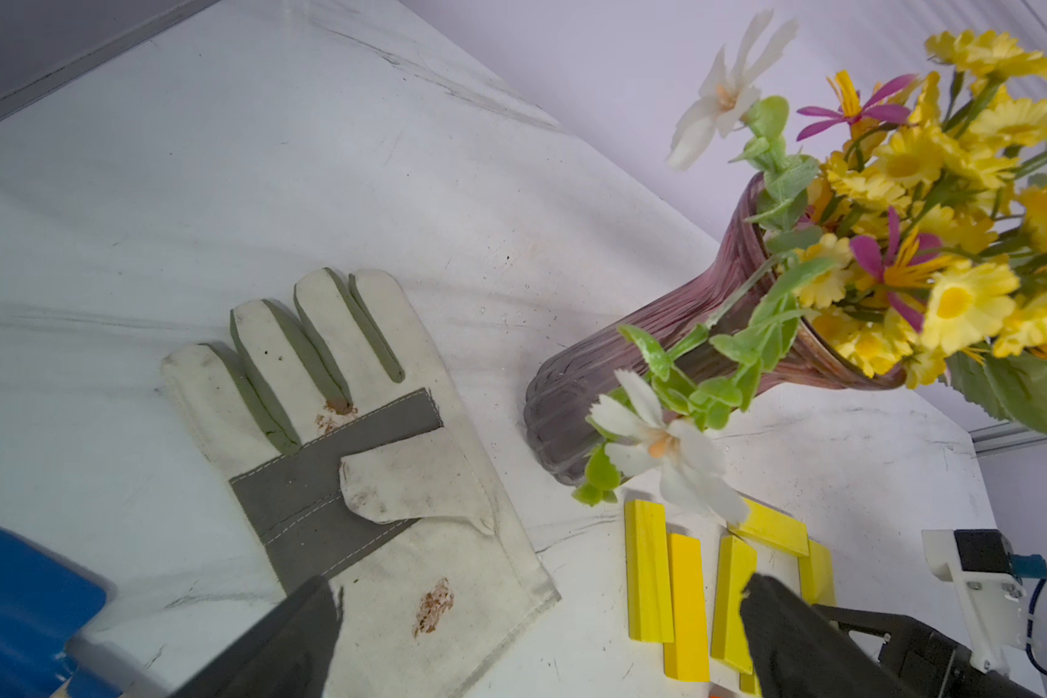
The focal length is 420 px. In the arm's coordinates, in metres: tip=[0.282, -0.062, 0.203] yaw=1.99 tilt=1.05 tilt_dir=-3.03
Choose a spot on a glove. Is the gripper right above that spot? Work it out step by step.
Glove: pixel (328, 420)
Going straight down, the gripper lands at: (395, 608)
Gap right in the image ≈ -0.058 m
Gap up in the image ≈ 0.097 m
Image right, in the arm's axes = (cos(yaw), sin(yaw)) = (cos(1.99), sin(1.99)) = (-0.407, 0.913)
Image up, in the arm's axes = (-sin(yaw), cos(yaw)) = (-0.913, -0.407)
Move = gap right × image right + gap up × image up = -0.058 × (-0.407, 0.913) + 0.097 × (-0.913, -0.407) = (-0.065, -0.092) m
Goal = tip + move = (0.282, -0.062) + (-0.065, -0.092) = (0.217, -0.154) m
Length of the move = √((-0.065)² + (-0.092)²) = 0.113 m
Lined up (within 0.02 m)? 0.113 ≥ 0.02, so no
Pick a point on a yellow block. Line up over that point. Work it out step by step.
Yellow block: pixel (686, 653)
Going straight down, the gripper lands at: (395, 608)
Gap right in the image ≈ 0.209 m
Gap up in the image ≈ -0.028 m
Image right, in the arm's axes = (cos(yaw), sin(yaw)) = (cos(1.99), sin(1.99)) = (-0.407, 0.913)
Image up, in the arm's axes = (-sin(yaw), cos(yaw)) = (-0.913, -0.407)
Move = gap right × image right + gap up × image up = 0.209 × (-0.407, 0.913) + (-0.028) × (-0.913, -0.407) = (-0.059, 0.202) m
Goal = tip + move = (0.282, -0.062) + (-0.059, 0.202) = (0.223, 0.140) m
Length of the move = √((-0.059)² + 0.202²) = 0.210 m
Lined up before moving (within 0.02 m)? 0.210 ≥ 0.02, so no
